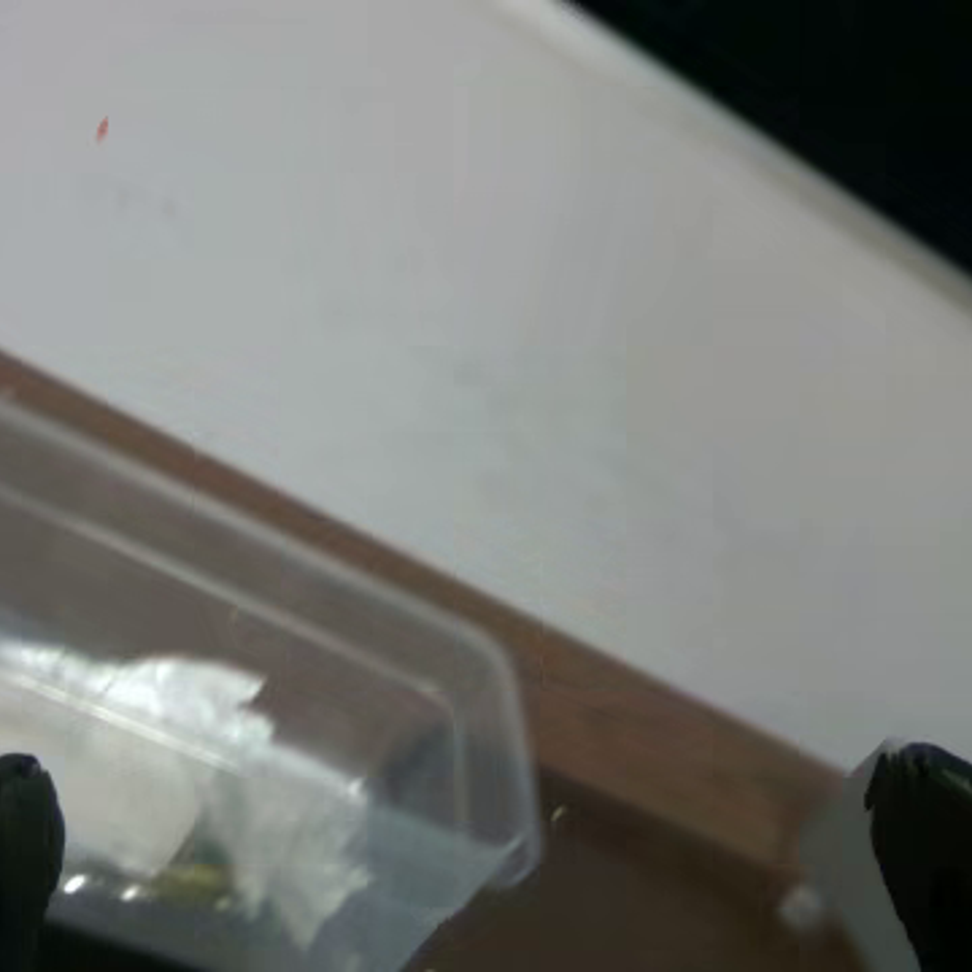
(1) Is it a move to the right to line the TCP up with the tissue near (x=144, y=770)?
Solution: no
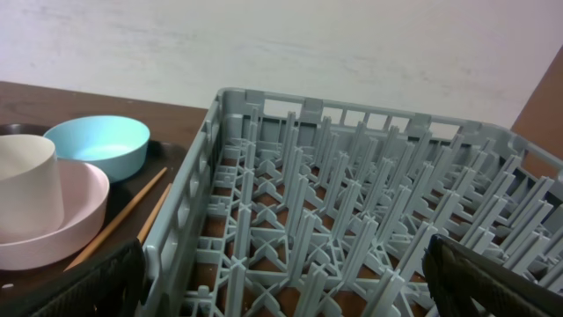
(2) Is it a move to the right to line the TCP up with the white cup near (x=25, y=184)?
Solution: no
